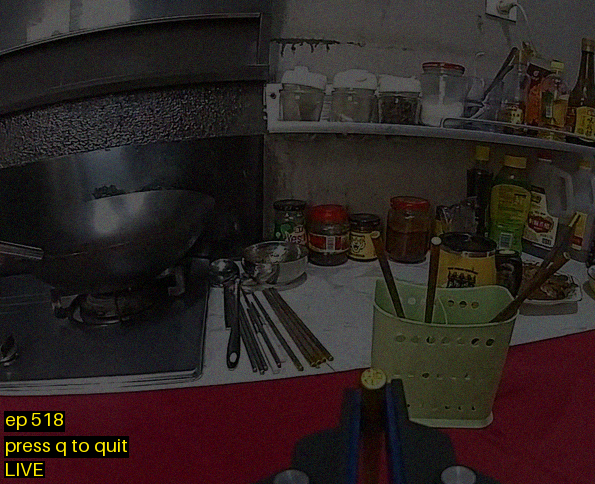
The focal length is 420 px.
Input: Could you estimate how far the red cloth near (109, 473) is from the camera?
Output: 0.330m
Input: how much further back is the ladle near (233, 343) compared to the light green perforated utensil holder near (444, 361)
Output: 0.199m
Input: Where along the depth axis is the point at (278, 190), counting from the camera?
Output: 0.865m
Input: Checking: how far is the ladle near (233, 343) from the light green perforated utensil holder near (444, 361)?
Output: 0.302m
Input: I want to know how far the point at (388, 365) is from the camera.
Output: 0.379m
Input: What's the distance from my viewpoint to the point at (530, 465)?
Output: 0.317m
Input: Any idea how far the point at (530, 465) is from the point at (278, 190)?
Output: 0.686m
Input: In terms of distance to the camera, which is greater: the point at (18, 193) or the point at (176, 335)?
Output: the point at (18, 193)
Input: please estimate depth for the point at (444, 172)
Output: 0.895m
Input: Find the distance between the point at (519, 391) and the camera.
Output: 0.428m
